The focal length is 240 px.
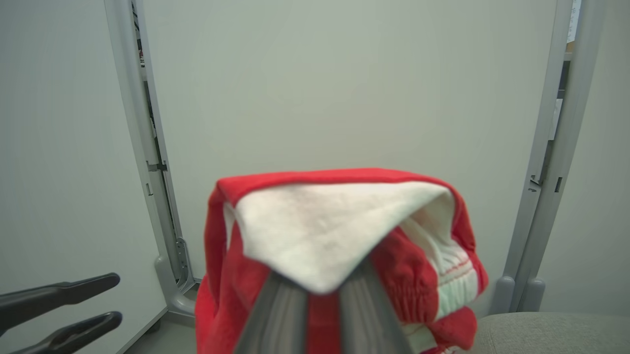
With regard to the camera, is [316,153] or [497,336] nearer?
[497,336]

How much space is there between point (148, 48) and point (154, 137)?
23.5cm

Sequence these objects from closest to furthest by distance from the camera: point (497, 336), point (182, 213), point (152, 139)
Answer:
1. point (497, 336)
2. point (152, 139)
3. point (182, 213)

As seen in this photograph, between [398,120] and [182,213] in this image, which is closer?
[398,120]

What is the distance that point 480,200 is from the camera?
21.75 inches

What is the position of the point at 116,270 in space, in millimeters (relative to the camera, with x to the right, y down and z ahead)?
(-474, 227, 560)

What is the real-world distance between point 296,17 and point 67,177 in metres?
0.581

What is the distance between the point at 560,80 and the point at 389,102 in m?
0.339

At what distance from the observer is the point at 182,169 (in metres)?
0.726

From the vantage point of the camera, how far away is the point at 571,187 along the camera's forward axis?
49.6 centimetres

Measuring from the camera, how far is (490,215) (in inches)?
21.84

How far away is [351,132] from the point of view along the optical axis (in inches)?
23.00

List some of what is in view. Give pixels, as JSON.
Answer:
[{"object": "garment", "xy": [340, 225]}]

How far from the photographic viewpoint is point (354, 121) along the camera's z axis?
575mm

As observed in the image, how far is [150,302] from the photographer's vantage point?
0.651m

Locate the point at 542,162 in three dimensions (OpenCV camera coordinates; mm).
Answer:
(495, -29, 506)

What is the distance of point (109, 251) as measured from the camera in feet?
1.782

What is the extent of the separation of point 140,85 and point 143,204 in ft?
1.007
